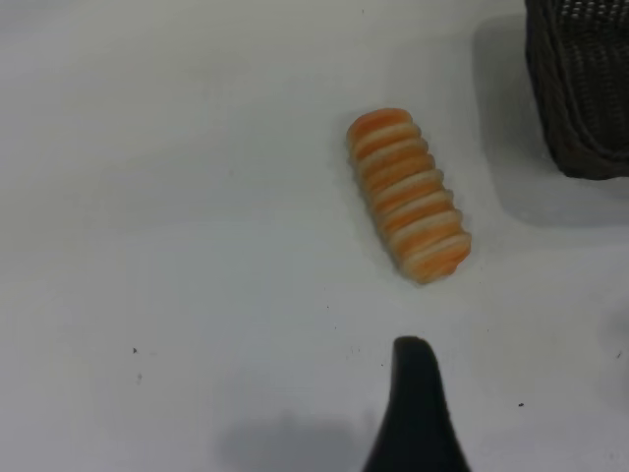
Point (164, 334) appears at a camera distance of 47.1 cm.
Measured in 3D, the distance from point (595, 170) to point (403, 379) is 40.3 cm.
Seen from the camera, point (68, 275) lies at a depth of 48.4 cm.
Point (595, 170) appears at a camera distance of 45.4 cm.
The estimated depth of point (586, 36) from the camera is 53.2 cm.
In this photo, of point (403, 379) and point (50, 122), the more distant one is point (50, 122).
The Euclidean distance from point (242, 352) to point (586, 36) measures 40.0 cm.
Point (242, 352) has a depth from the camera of 46.7 cm.
